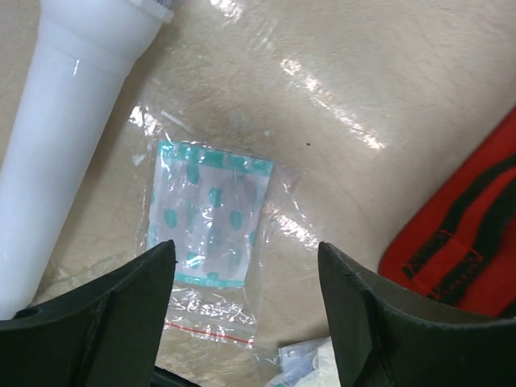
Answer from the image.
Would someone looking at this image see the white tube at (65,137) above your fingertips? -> yes
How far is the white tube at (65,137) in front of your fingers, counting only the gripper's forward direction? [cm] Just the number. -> 3.1
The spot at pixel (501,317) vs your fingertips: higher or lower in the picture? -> lower
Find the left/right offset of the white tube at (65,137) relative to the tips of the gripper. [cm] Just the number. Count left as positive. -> +7.9
